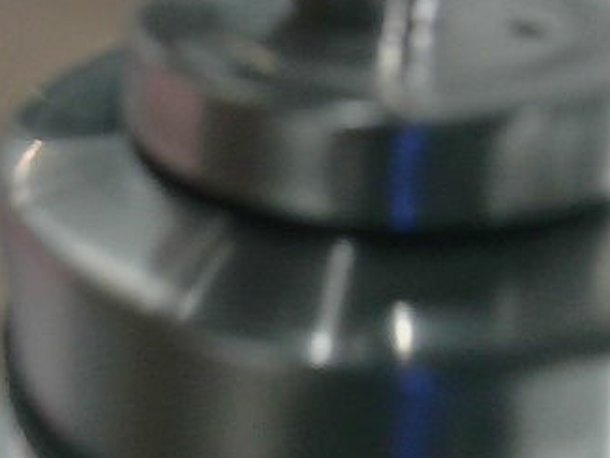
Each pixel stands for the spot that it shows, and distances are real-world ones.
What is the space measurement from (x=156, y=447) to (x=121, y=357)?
27mm

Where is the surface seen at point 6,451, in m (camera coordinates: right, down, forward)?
(-0.092, 0.069, 0.259)

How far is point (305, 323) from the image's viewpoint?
0.241 meters

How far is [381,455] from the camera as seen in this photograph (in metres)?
0.233

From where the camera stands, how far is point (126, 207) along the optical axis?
0.280m

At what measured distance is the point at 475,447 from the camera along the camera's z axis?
0.819ft

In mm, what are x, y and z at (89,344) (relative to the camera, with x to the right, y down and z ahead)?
(-62, 33, 244)

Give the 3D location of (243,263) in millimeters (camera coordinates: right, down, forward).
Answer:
(-19, 10, 261)

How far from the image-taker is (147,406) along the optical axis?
0.763 ft

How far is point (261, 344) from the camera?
0.749ft

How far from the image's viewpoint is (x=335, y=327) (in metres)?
0.243

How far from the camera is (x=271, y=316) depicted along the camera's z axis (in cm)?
24.0

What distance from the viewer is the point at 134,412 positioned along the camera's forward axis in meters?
0.235

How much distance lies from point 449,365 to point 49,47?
0.250m
